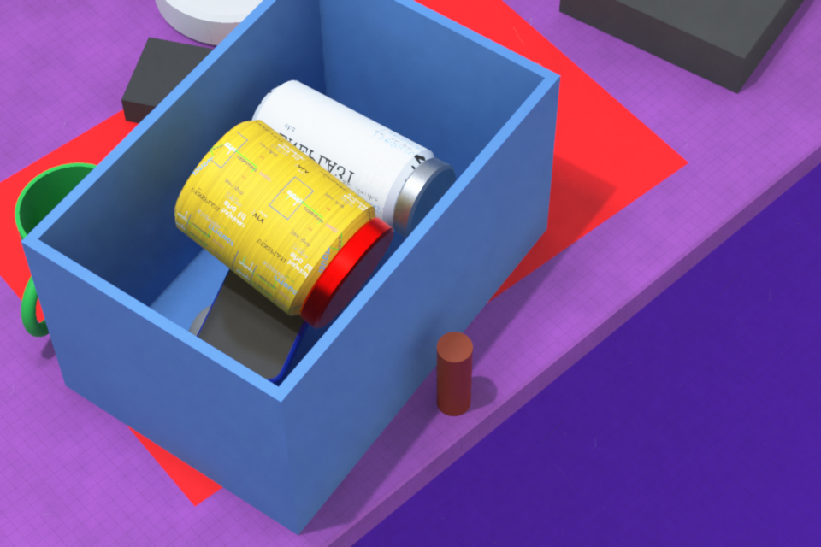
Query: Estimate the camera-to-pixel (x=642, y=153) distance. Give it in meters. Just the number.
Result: 1.4
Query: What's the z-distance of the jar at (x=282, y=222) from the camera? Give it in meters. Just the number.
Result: 1.2
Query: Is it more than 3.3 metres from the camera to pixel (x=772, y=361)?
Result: No
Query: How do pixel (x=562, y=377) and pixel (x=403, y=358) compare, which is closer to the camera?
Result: pixel (x=403, y=358)
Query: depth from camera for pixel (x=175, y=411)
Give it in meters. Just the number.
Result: 1.2
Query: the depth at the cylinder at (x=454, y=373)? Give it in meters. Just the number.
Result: 1.2
